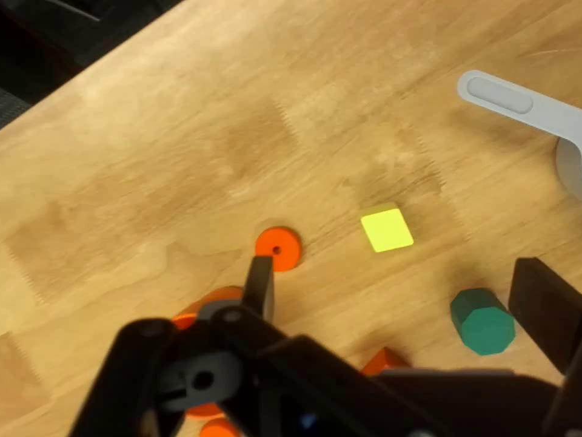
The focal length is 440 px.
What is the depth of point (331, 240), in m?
0.362
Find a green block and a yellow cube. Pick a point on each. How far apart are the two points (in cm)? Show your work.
Green block: at (483, 320), depth ≈ 32.0 cm
Yellow cube: at (383, 223), depth ≈ 32.0 cm
Offset across the image ≈ 10.0 cm
Depth offset = 32.0 − 32.0 = 0.0 cm
Total distance = √(offset across the image² + depth offset²) = √(10.0² + 0.0²) = 10.0 cm
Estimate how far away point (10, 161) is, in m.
0.379
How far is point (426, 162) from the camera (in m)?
0.342
